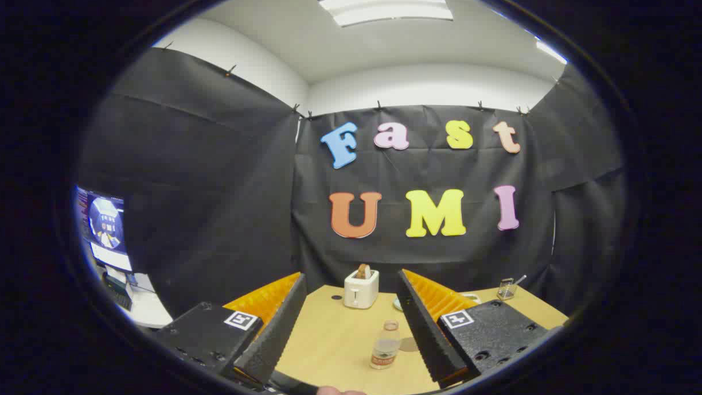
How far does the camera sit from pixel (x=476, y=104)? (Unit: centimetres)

Roughly 110.3 cm.

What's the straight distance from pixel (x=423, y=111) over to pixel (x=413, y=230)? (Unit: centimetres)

Roughly 96.2 cm.

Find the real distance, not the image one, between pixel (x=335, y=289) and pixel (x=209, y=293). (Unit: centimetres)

Roughly 66.8 cm.

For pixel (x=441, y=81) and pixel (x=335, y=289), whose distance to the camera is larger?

Pixel (x=441, y=81).

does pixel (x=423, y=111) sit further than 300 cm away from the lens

No.

